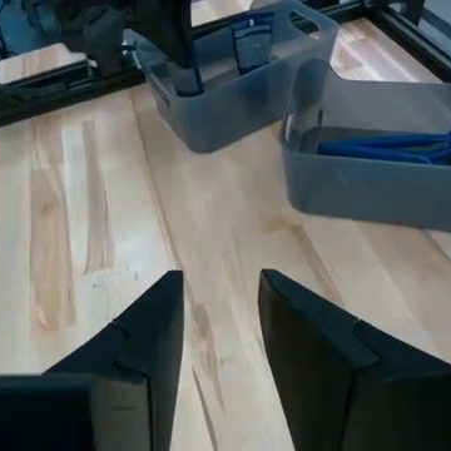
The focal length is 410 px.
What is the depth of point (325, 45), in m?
0.43
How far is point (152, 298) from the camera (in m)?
0.09
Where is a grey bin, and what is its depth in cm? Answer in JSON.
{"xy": [440, 198], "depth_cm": 31.7}
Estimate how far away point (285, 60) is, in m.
0.40
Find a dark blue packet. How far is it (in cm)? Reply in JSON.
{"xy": [251, 25], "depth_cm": 42.5}
